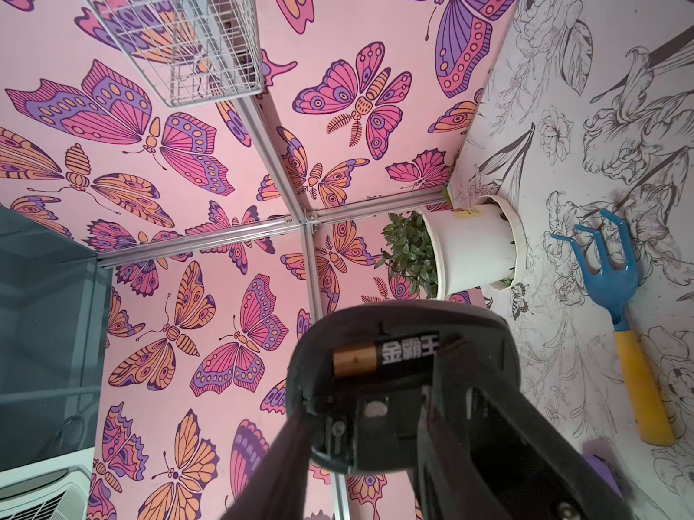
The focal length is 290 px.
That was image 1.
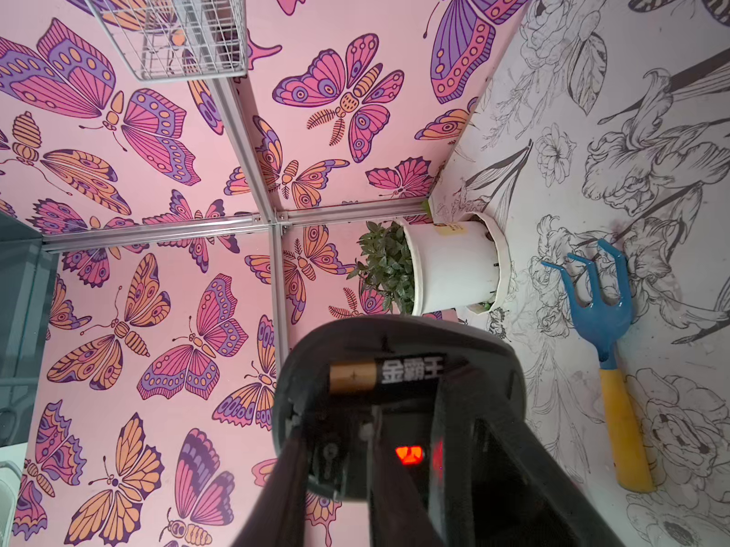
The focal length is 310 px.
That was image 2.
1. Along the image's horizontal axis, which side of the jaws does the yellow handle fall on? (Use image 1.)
Right.
